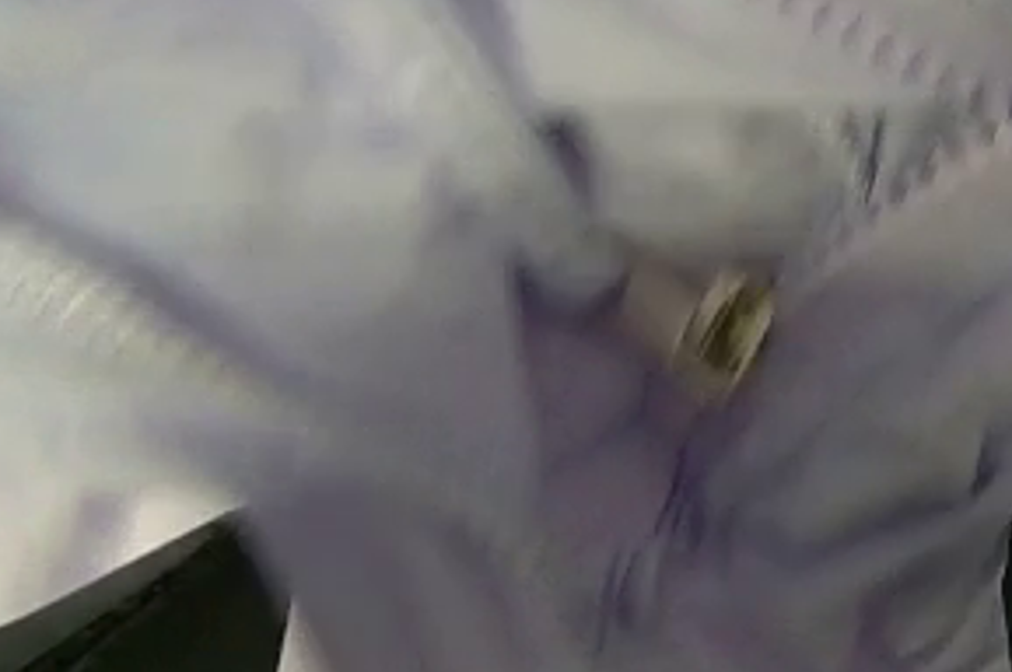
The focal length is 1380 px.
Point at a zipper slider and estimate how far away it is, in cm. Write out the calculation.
Position in the image: (705, 327)
Endpoints: (622, 303), (762, 349)
Apparent span = √((762 - 622)² + (349 - 303)²) = 147 px
Physical span ≈ 1.6 cm
Distance = focal length × physical span / apparent span = 1380 × 1.6 / 147 = 15.0 cm
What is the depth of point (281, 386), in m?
0.146
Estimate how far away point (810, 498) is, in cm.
15.4
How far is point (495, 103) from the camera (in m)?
0.137
